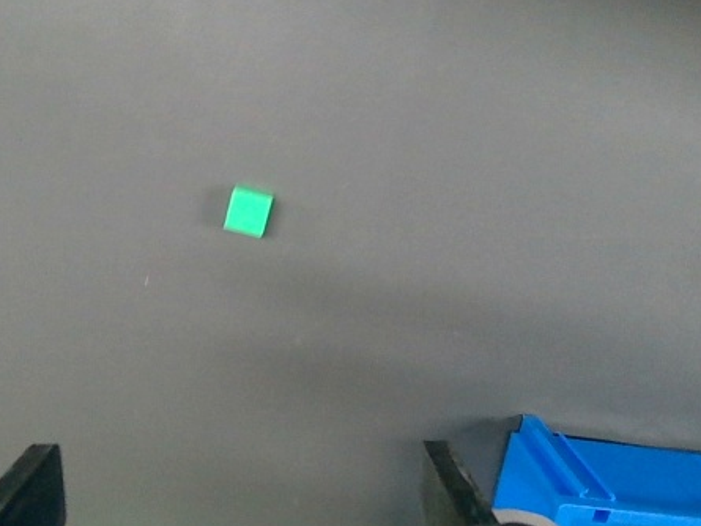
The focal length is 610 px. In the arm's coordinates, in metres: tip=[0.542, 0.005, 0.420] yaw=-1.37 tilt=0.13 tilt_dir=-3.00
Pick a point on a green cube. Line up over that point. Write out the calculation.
Green cube: pixel (248, 211)
Where the gripper would land: (274, 220)
Offset right in the image: about -0.023 m
Offset up in the image: about 0.014 m
Image right, in the arm's axes = (cos(yaw), sin(yaw)) = (cos(-1.37), sin(-1.37)) = (0.199, -0.980)
Image up, in the arm's axes = (-sin(yaw), cos(yaw)) = (0.980, 0.199)
Move = offset right * image right + offset up * image up = -0.023 * (0.199, -0.980) + 0.014 * (0.980, 0.199) = (0.009, 0.025) m
Goal = tip + move = (0.542, 0.005) + (0.009, 0.025) = (0.551, 0.030) m
Length of the move = sqrt(0.009^2 + 0.025^2) = 0.027 m
Lined up before the move (within 0.02 m)? 0.027 >= 0.02, so no
